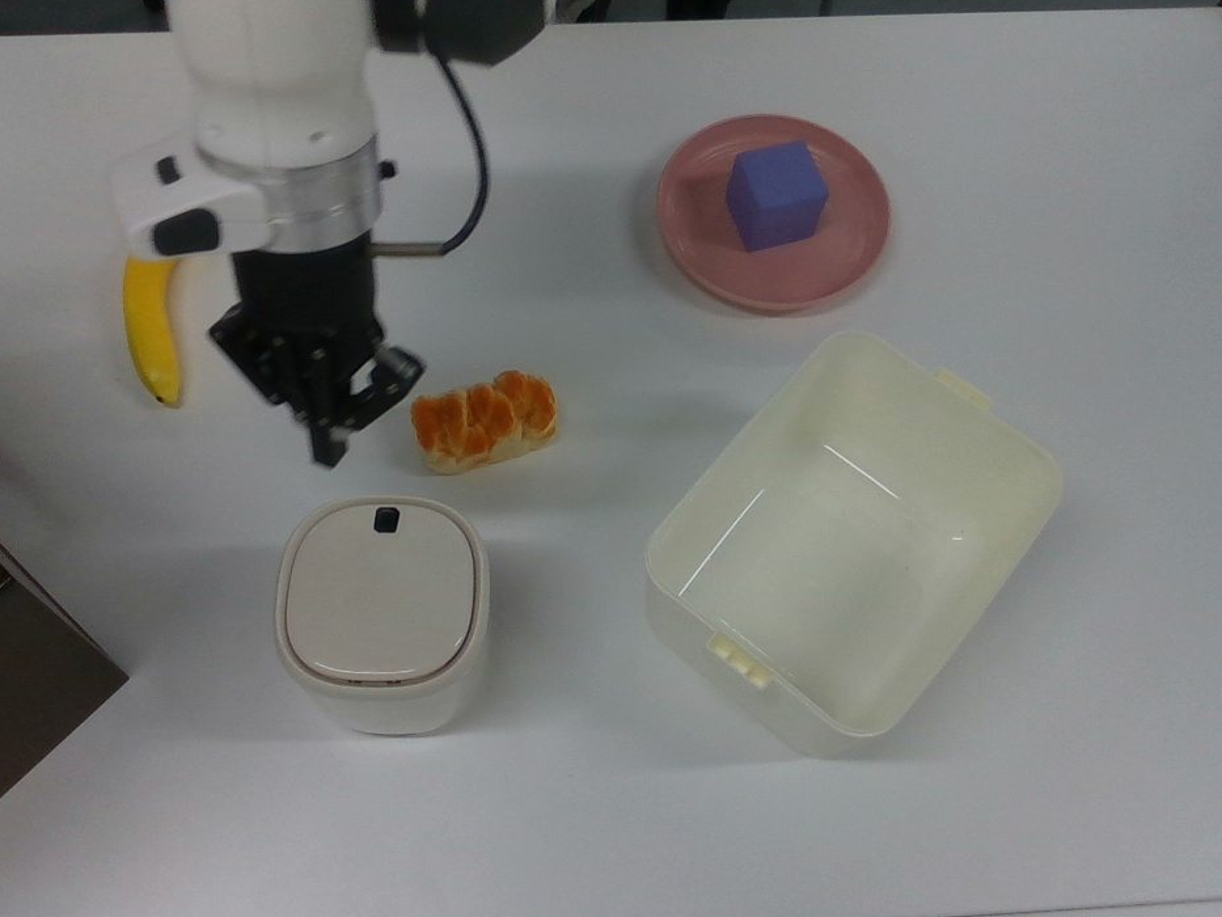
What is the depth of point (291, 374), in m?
0.656
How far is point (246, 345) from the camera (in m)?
0.672
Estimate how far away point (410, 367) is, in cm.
64.9
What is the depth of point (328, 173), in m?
0.537
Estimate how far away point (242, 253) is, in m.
0.581
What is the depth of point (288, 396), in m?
0.679
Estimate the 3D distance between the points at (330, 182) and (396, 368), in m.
0.129
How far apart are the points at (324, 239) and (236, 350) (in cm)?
13.8
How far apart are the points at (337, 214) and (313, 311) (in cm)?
6.0
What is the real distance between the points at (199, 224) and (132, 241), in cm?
3.1
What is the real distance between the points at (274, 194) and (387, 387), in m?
0.137
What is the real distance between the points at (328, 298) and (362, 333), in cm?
3.7
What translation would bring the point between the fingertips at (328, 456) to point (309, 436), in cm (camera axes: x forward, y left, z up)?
-2.5, 0.6, 1.2
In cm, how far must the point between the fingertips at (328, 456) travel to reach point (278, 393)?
5.9
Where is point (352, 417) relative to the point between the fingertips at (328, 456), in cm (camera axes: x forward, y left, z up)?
-5.5, -2.5, 2.3
